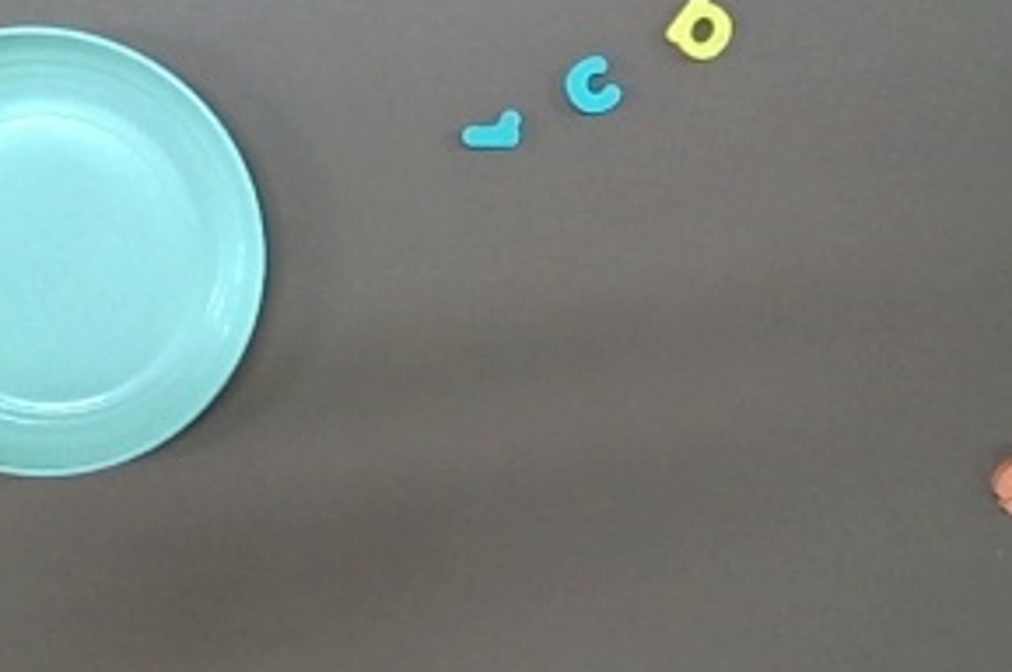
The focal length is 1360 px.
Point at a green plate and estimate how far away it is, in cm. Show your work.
Position in the image: (33, 208)
Edge pixels: (38, 29), (38, 474)
Apparent span = 474 - 29 = 445 px
Physical span ≈ 19.8 cm
Depth = focal length · physical span / apparent span = 1360 · 19.8 / 445 = 60.5 cm
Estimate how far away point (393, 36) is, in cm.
60.4
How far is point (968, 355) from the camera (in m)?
0.63
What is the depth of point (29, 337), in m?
0.61
